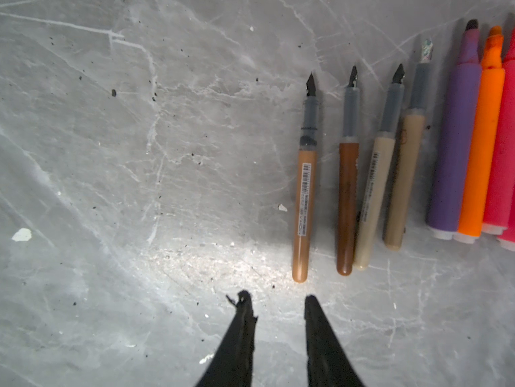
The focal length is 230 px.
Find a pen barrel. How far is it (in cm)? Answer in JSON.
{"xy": [349, 149], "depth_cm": 13.7}
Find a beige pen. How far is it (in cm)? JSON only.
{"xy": [414, 119], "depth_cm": 13.6}
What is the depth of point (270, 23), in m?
0.141
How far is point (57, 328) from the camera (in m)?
0.156
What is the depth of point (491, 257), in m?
0.153
